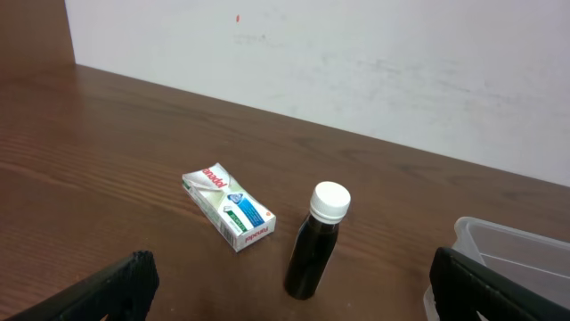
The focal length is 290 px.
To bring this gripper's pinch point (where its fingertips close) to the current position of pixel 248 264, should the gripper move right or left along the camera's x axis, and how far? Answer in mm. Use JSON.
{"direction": "left", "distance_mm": 37}

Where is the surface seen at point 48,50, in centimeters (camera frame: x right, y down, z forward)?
(-47.7, -22.2, 57.2)

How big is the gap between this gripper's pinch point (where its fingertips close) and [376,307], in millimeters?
227

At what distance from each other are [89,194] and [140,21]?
0.403 m

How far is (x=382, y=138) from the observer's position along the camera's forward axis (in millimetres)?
606

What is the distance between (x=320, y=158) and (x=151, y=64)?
0.412 meters

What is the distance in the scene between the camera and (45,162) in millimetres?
355

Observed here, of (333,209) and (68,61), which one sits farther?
(68,61)

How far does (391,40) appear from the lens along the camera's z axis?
0.512m

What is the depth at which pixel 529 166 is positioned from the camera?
1.918 feet

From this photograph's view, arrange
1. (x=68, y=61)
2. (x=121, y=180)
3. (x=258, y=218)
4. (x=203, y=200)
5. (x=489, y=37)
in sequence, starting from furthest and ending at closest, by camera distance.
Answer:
(x=68, y=61) → (x=489, y=37) → (x=121, y=180) → (x=203, y=200) → (x=258, y=218)

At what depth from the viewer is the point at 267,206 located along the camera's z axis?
14.44 inches

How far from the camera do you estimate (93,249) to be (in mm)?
269

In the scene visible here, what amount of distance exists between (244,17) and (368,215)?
0.413 meters

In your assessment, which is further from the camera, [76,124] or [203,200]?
[76,124]

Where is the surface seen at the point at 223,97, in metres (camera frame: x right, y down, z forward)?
(-0.137, -0.136, 0.619)

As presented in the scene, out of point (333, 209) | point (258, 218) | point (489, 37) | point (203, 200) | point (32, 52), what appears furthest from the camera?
point (32, 52)

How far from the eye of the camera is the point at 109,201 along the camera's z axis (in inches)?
12.71

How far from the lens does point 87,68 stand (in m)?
0.630

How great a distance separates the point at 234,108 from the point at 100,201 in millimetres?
336

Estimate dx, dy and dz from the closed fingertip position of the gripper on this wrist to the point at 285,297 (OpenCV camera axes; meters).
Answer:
(0.000, 0.092, 0.171)

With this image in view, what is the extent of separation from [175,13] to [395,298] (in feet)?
1.937

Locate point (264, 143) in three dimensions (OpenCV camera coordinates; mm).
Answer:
(-39, -32, 500)

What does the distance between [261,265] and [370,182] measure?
244 millimetres

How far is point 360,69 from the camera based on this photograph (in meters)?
0.545

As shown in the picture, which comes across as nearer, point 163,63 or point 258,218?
point 258,218

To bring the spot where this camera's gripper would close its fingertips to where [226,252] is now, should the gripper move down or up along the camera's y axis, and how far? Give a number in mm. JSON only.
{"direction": "down", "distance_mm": 59}
